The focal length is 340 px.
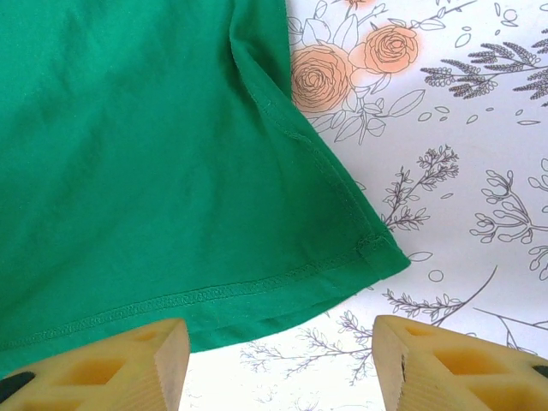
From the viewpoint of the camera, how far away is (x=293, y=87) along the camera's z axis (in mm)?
179

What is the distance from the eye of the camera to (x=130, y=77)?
0.19 m

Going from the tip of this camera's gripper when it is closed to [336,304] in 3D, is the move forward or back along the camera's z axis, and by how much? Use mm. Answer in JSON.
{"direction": "forward", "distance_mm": 69}

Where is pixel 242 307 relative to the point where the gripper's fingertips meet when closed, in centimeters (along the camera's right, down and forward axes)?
(-1.8, 1.6, 7.5)

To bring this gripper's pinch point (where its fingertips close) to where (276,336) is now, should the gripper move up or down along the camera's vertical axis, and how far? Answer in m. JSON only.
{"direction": "down", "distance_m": 0.030}

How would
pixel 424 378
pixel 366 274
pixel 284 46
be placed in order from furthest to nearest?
pixel 284 46
pixel 366 274
pixel 424 378

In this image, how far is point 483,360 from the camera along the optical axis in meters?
0.07

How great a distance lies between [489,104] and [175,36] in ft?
0.56

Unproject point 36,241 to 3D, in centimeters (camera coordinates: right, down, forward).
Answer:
(-14.0, 2.1, 19.2)

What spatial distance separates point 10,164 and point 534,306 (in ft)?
0.94

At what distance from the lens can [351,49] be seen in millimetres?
175

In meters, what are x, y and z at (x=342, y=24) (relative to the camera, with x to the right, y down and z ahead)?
(0.035, -0.096, 0.177)

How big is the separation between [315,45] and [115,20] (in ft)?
0.41

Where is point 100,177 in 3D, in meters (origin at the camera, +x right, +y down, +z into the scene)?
(-0.101, -0.016, 0.192)

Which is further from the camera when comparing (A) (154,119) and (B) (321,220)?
(A) (154,119)

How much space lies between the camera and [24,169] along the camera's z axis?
0.20 metres

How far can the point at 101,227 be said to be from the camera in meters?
0.19

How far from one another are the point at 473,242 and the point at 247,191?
112 mm

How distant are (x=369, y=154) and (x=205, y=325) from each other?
0.12 metres

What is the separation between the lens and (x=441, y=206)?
0.16m

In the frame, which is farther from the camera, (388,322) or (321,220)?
(321,220)

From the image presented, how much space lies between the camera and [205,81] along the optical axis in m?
0.19

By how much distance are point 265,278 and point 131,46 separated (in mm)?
154

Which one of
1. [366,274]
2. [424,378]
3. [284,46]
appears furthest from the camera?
[284,46]

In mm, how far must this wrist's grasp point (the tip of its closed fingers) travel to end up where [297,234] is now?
79

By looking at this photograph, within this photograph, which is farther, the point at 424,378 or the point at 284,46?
the point at 284,46

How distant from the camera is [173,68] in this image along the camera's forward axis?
0.626ft
